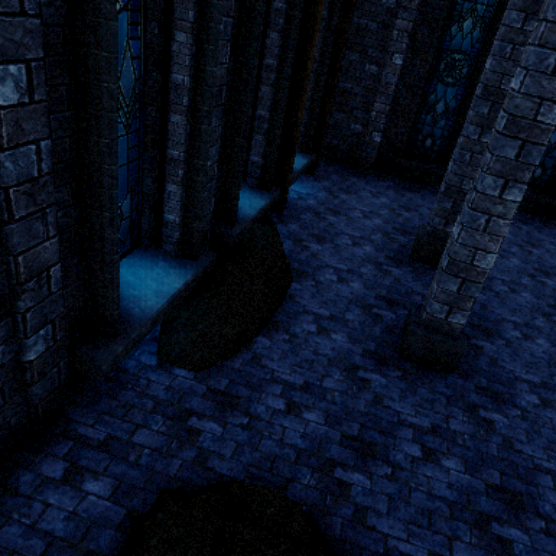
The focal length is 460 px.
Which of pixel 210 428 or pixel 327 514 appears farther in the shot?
pixel 210 428

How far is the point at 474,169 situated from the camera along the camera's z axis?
753 centimetres

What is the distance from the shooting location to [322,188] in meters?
11.1

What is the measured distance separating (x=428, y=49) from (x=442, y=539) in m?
11.1

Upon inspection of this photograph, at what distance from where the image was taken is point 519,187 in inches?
184

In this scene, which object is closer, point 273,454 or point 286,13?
point 273,454

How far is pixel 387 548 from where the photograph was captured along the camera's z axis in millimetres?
3792

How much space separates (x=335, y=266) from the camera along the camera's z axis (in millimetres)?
7836

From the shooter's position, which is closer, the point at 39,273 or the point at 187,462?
the point at 39,273

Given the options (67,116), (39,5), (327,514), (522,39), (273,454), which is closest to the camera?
(39,5)

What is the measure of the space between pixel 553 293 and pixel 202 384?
6.93m

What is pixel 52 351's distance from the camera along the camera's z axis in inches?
158

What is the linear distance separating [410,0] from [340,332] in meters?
8.86

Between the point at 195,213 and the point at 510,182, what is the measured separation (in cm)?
355

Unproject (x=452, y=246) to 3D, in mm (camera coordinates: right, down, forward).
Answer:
(2028, -360, 5192)

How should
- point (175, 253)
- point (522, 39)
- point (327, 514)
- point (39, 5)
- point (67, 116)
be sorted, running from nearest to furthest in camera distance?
point (39, 5), point (67, 116), point (327, 514), point (175, 253), point (522, 39)

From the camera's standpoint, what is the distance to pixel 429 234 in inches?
326

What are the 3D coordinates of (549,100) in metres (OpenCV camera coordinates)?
(2.60, -1.69, 4.24)

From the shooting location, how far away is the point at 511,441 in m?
5.03

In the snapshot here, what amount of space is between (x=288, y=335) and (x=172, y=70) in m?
3.34

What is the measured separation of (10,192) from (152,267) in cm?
260

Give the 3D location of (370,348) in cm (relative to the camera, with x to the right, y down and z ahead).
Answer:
(125, 95, 605)

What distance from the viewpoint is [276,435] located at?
4615 millimetres
